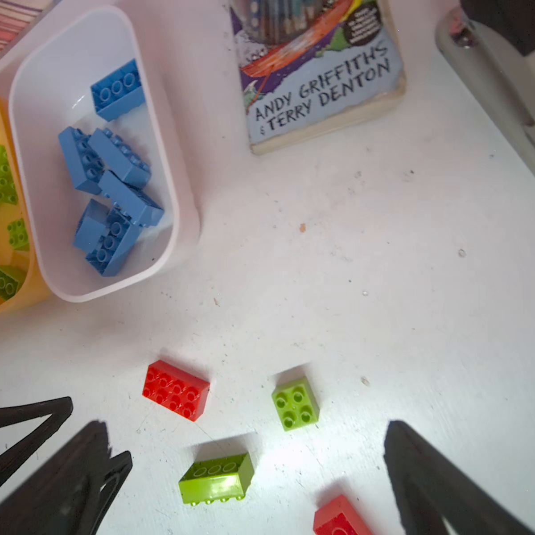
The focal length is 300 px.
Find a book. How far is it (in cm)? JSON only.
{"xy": [318, 52], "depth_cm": 25.2}
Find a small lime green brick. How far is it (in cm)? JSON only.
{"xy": [213, 480], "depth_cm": 26.8}
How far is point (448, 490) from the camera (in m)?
0.066
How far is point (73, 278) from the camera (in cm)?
30.8
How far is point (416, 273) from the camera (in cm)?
24.7
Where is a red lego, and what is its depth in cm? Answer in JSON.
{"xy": [175, 388], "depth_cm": 29.4}
